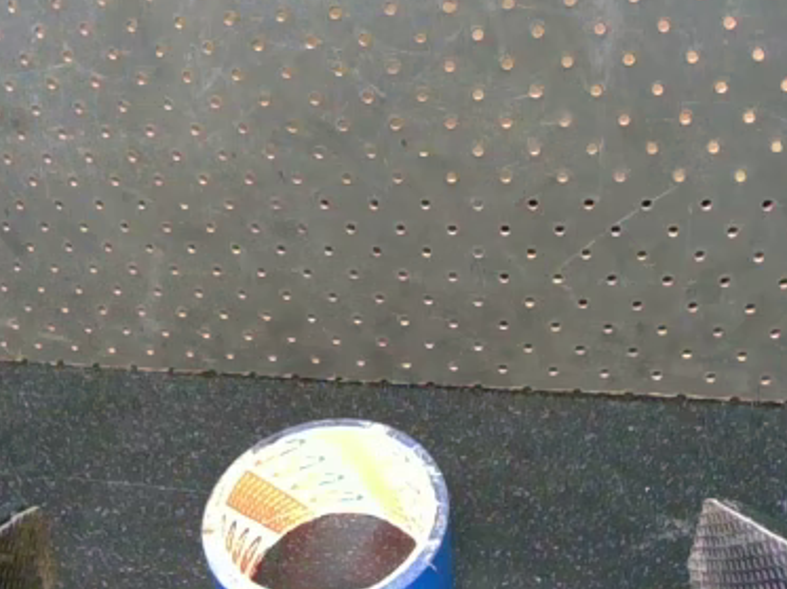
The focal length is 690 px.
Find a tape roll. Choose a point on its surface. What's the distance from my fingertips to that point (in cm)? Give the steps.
Where the fingertips would meet: at (374, 514), depth ≈ 9.9 cm
Tape roll: at (325, 518), depth ≈ 30.9 cm
Ahead = object depth − fingertip depth = 30.9 − 9.9 = 21.0 cm
Right of the fingertips ≈ -2.1 cm
Down from the fingertips ≈ 6.6 cm
Distance = √(ahead² + right² + down²) = √(21.0² + (-2.1)² + 6.6²) = 22.1 cm
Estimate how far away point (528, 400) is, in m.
0.369
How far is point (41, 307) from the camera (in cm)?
42.3
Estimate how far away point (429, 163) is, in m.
0.336
